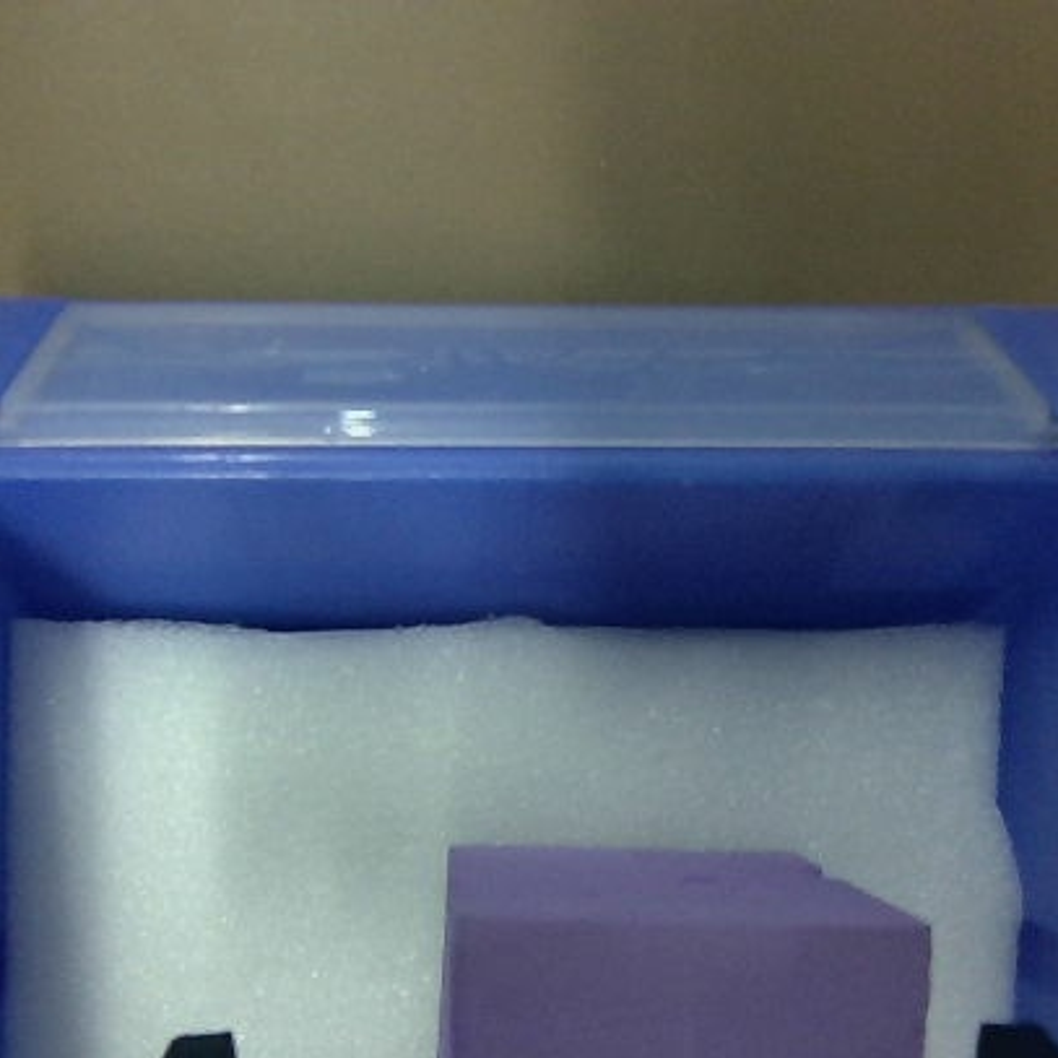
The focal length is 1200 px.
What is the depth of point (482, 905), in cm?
14.9
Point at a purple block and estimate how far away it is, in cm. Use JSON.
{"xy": [684, 1033], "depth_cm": 14.5}
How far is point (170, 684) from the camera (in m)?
0.201
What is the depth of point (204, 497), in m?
0.172
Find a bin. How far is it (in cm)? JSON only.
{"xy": [406, 466], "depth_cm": 17.0}
